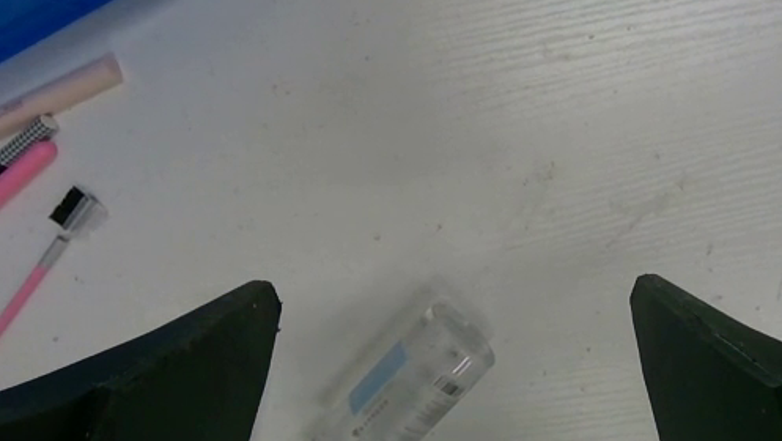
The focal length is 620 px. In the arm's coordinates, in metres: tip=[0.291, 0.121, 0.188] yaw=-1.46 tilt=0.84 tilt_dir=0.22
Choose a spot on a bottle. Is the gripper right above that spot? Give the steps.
Bottle: pixel (442, 358)
Spot straight below the gripper: (506, 232)
Gap right in the picture ≈ -0.027 m
Gap up in the picture ≈ -0.054 m
Picture right, in the arm's axes = (cos(yaw), sin(yaw)) = (cos(-1.46), sin(-1.46)) = (0.111, -0.994)
Picture up, in the arm's axes = (-sin(yaw), cos(yaw)) = (0.994, 0.111)
Move = gap right * picture right + gap up * picture up = -0.027 * (0.111, -0.994) + (-0.054) * (0.994, 0.111) = (-0.057, 0.021) m
New position = tip + move = (0.291, 0.121) + (-0.057, 0.021) = (0.234, 0.142) m
Distance to move = sqrt((-0.057)^2 + 0.021^2) = 0.061 m
Lined up (within 0.02 m)? 0.061 >= 0.02, so no
